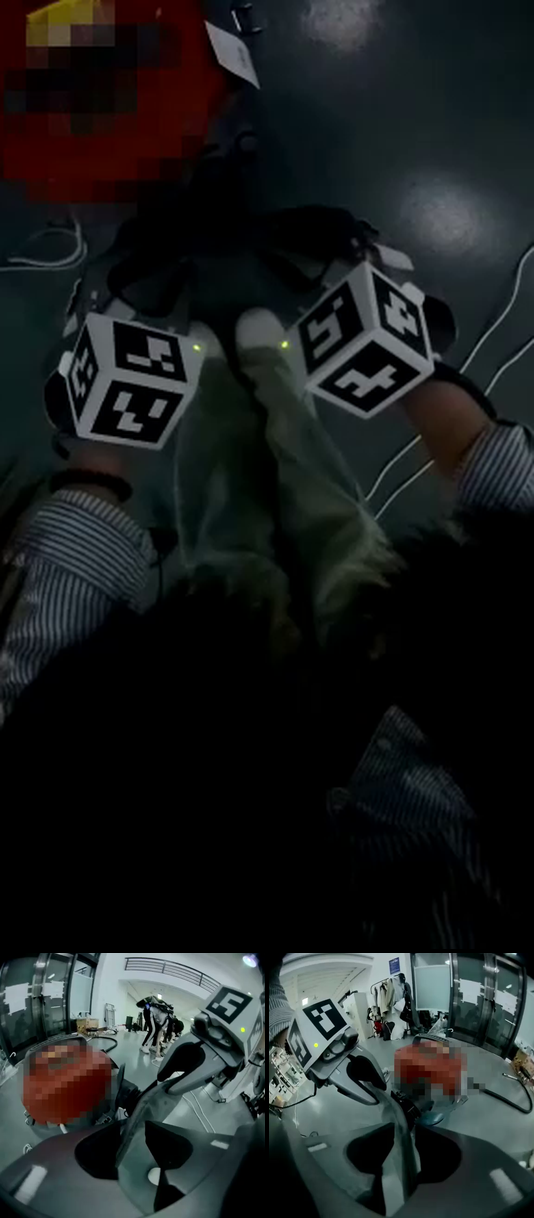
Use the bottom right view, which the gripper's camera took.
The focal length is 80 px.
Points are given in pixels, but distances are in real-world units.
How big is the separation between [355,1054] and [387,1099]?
0.11 metres

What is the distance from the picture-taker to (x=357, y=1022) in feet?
6.52

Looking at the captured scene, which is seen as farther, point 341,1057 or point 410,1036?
point 410,1036

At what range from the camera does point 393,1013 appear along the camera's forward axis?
1.42m

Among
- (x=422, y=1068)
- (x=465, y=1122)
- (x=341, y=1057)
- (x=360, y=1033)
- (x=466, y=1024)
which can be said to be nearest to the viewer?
(x=341, y=1057)

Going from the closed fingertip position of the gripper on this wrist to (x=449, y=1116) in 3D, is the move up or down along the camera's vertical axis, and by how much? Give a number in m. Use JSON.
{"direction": "down", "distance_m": 0.170}

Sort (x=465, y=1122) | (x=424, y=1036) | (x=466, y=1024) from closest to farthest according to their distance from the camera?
(x=424, y=1036)
(x=465, y=1122)
(x=466, y=1024)

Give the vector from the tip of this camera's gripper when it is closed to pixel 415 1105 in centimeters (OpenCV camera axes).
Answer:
(3.5, -0.7, 5.8)

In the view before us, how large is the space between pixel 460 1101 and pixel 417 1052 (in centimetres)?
18.9

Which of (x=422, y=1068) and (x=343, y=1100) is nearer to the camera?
(x=422, y=1068)

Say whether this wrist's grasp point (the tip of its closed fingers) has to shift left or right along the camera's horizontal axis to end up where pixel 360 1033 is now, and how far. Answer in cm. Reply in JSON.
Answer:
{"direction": "left", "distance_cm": 149.4}

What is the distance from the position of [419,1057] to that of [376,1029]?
8.099 feet

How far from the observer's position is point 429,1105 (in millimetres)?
171

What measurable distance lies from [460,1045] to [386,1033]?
1684mm

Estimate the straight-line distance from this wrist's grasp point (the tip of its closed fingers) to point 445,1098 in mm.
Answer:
131

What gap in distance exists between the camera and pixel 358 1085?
0.13 meters

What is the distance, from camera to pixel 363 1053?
15.1cm

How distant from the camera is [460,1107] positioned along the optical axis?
503mm

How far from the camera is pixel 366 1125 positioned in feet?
1.58

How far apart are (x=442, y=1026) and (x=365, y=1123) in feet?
8.60

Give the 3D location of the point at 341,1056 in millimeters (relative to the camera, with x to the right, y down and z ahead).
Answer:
(-106, -50, 115)

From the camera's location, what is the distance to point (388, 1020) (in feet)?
5.20

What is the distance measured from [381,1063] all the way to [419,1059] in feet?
3.00

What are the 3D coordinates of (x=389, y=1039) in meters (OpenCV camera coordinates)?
(-0.290, -1.122, 1.741)

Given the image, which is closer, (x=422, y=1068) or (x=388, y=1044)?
(x=422, y=1068)

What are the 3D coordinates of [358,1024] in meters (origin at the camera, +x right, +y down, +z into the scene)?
(-1.434, -2.033, 2.012)

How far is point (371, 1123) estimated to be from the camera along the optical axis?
487 mm
